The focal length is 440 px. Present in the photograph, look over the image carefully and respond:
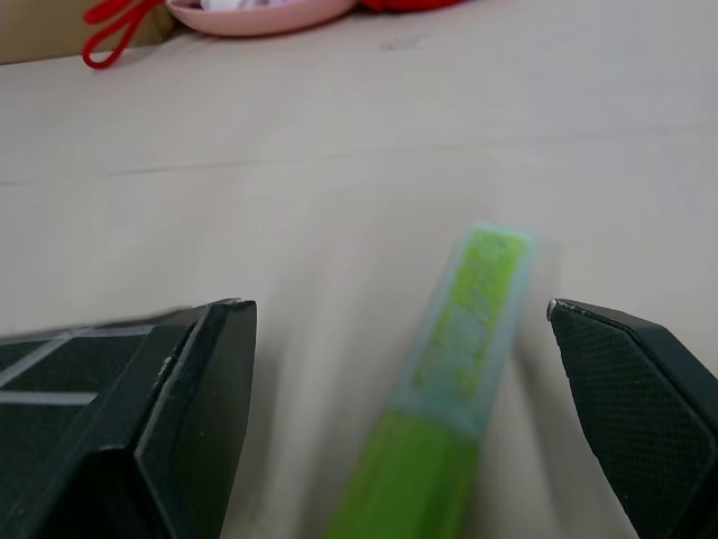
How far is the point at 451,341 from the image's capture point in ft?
0.40

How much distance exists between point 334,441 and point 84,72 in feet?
1.35

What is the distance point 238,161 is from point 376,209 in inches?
3.51

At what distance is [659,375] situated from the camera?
6.5cm

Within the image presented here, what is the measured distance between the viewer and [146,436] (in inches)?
2.14

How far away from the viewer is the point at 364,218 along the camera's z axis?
6.96 inches

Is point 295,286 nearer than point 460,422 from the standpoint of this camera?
No

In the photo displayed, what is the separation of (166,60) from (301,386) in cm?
36.1

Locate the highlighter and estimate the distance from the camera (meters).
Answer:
(449, 437), 0.103 meters

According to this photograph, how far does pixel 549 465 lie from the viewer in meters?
0.10

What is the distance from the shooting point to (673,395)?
0.204 ft

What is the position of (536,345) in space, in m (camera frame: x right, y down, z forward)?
(0.050, 0.020, 0.121)

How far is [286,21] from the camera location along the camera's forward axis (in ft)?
1.16

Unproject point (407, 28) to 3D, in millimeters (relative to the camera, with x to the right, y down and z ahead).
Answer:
(43, -195, 353)

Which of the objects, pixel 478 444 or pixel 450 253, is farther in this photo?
pixel 450 253

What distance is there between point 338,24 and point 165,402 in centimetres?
39.9

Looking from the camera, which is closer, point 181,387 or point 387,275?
point 181,387

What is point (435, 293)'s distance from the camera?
0.455 ft
